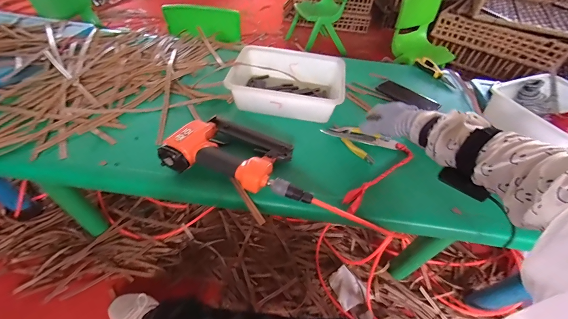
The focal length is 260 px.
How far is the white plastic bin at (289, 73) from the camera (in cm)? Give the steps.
Edges: (226, 74), (345, 92)
Actual size ≈ 31.6 cm
Apparent size = √((345 − 226)² + (92 − 74)²) = 120 px
Distance from the camera = focal length × actual size / apparent size = 260 × 31.6 / 120 = 68.5 cm
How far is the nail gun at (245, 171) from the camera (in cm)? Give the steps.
Edges: (157, 152), (313, 195)
Actual size ≈ 32.4 cm
Apparent size = √((313 − 157)² + (195 − 152)²) = 162 px
Distance from the camera = focal length × actual size / apparent size = 260 × 32.4 / 162 = 52.0 cm
